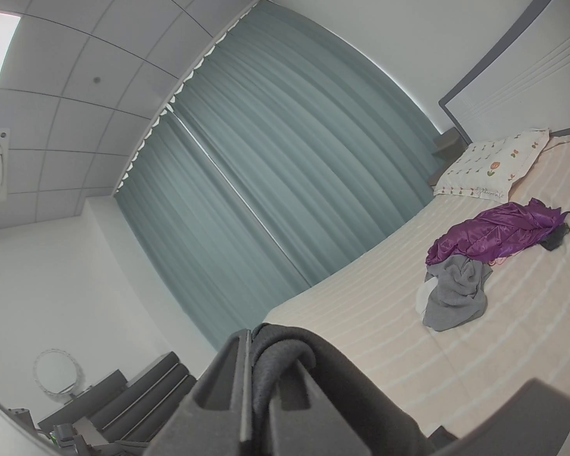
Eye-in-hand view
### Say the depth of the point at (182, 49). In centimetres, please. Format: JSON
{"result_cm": 146}

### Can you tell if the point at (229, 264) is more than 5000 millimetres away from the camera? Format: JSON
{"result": false}

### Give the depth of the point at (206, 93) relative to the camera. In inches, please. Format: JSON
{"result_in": 70}

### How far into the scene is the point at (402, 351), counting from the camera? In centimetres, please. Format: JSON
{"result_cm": 45}

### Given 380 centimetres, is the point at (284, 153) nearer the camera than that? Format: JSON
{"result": true}

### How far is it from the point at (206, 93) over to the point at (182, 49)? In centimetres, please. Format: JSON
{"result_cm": 55}

